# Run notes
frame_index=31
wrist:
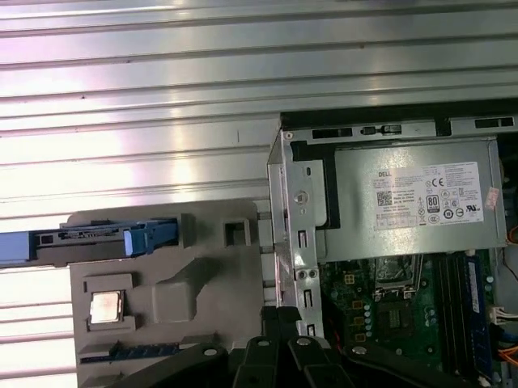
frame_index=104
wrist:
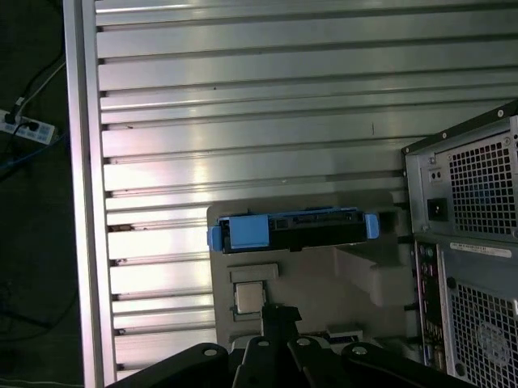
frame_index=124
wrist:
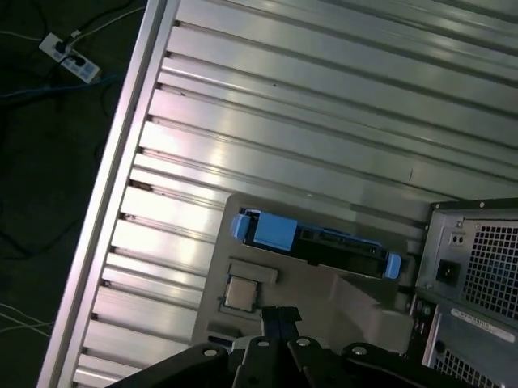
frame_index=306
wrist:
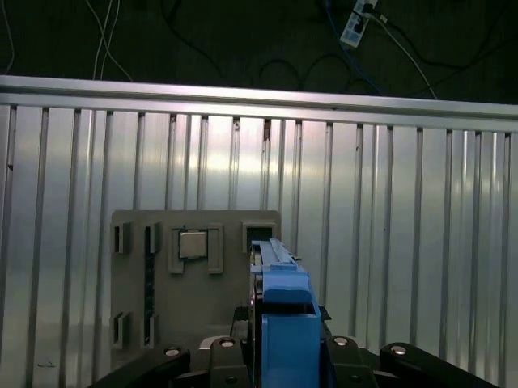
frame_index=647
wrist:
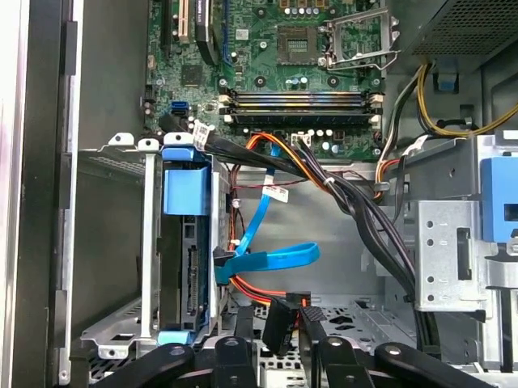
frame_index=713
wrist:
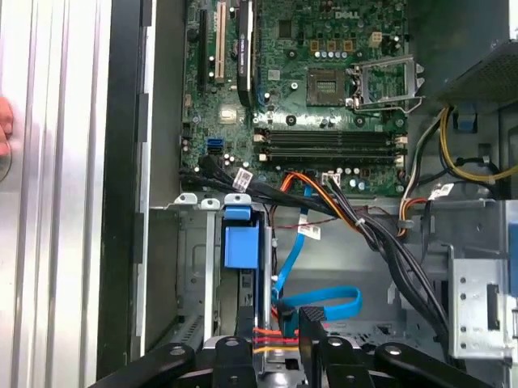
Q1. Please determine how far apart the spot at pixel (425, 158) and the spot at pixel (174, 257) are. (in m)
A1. about 0.297 m

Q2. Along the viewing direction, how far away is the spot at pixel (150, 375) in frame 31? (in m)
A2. about 0.092 m

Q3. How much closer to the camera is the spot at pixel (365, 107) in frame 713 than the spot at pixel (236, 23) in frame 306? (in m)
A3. 0.903 m

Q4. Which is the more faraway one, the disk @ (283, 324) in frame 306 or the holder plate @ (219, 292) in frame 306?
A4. the holder plate

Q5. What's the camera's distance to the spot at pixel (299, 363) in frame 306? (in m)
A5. about 0.111 m

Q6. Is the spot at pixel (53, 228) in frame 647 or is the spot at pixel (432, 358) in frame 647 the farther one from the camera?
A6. the spot at pixel (53, 228) in frame 647

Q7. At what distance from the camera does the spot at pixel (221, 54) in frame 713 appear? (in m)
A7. about 0.347 m

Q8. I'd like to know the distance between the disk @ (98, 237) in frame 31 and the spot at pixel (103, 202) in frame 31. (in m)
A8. about 0.172 m

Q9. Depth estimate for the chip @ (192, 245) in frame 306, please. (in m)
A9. about 0.386 m

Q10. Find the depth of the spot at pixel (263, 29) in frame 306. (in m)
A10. about 1.254 m

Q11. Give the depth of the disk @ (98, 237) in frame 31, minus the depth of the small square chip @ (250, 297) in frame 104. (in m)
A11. -0.134 m

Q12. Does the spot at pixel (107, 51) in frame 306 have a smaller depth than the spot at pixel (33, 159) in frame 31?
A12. no

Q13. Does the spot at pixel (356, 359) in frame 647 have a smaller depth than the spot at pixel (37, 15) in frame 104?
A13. yes

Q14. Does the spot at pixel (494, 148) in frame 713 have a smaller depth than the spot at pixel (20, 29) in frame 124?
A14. yes

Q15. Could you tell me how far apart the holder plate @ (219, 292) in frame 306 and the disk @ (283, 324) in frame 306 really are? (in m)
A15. about 0.295 m

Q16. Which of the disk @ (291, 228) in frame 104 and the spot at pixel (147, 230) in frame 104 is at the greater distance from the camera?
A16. the spot at pixel (147, 230) in frame 104

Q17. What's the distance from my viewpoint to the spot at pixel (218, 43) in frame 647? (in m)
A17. about 0.298 m

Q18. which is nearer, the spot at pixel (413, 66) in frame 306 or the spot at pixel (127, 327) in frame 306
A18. the spot at pixel (127, 327) in frame 306

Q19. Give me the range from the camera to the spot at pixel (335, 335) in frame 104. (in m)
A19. about 0.347 m

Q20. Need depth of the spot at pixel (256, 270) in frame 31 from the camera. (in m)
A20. about 0.370 m

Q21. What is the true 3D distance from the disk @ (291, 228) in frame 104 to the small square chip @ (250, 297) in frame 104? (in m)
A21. about 0.164 m

